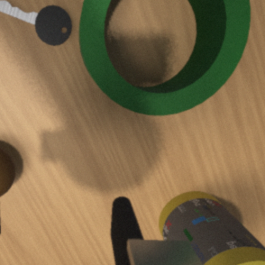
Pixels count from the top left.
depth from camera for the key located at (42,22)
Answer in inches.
8.7 in
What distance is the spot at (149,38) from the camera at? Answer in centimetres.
24.1 cm
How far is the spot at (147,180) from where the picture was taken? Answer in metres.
0.270 m
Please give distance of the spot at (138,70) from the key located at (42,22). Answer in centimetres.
8.2 cm
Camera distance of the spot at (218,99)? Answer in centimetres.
26.3 cm
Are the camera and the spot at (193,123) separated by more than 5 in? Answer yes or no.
yes
